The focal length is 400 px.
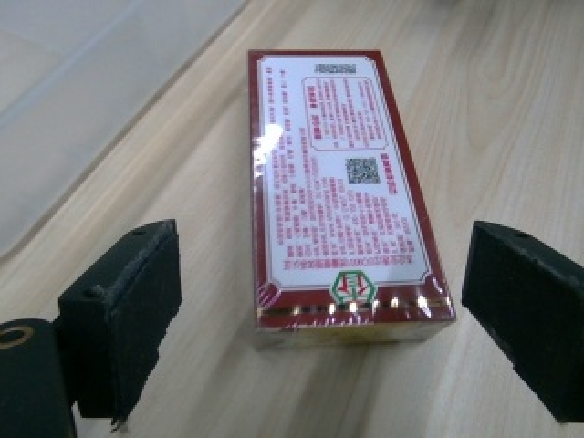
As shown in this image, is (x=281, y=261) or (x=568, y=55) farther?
(x=568, y=55)

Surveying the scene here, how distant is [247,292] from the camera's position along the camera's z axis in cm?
14.2

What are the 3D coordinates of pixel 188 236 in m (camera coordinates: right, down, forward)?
(-0.039, 0.007, 0.151)

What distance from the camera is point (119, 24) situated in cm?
12.9

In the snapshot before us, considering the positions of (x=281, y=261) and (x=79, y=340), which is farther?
(x=281, y=261)

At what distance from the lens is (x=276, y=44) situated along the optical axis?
0.687ft

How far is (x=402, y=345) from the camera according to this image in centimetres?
13.6

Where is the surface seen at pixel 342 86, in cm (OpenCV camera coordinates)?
(2.0, -5.4, 16.1)

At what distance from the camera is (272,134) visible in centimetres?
14.6

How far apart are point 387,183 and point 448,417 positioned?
79 mm

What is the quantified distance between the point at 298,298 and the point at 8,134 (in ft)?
0.313

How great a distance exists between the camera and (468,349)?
0.137 metres

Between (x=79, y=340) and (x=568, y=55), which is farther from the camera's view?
(x=568, y=55)

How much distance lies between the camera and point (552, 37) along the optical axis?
228mm

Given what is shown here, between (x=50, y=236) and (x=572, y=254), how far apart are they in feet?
0.667

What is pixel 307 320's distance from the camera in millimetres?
113

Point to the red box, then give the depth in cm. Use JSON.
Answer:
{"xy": [340, 187], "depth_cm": 13.7}

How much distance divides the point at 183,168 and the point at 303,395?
100 mm
